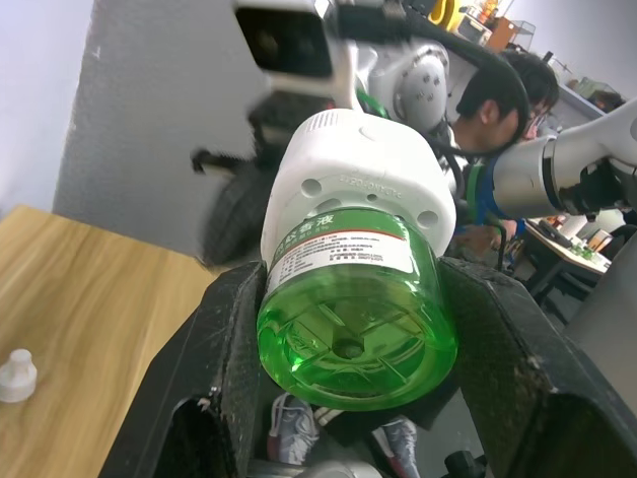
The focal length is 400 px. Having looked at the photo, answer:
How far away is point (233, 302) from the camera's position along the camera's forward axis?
0.076 m

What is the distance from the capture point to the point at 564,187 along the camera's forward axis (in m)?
0.297

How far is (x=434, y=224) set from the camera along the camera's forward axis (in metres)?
0.110

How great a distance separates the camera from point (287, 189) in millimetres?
109

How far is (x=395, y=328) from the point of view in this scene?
8.4 cm

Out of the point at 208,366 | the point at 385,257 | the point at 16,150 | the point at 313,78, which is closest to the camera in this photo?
the point at 208,366

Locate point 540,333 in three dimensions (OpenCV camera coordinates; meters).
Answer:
(0.035, 0.015, 0.064)

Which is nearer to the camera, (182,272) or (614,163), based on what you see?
(614,163)

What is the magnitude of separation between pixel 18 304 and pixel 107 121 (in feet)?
1.225

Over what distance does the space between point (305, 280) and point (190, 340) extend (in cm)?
2.5

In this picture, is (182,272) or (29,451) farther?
(182,272)

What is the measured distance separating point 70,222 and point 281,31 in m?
0.471

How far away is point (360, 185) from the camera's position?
0.105 metres

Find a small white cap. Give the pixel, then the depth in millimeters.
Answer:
[15, 374], 316 millimeters

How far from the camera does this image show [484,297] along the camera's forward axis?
0.241ft

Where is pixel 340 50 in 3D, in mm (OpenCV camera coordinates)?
(10, -84, 179)

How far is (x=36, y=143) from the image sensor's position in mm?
535
